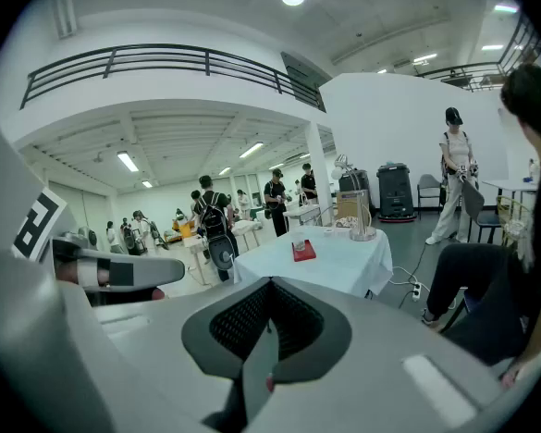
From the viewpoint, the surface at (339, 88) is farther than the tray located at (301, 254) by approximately one hundred eighty-two centimetres.
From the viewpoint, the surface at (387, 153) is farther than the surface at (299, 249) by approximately one hundred fifty-three centimetres.
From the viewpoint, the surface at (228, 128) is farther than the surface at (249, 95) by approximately eighty-seven centimetres.
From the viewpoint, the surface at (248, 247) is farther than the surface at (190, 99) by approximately two hundred eight centimetres.
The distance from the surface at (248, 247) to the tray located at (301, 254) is two hundred eighty-five centimetres.
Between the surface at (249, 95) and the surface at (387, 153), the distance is two hundred eighty-eight centimetres.
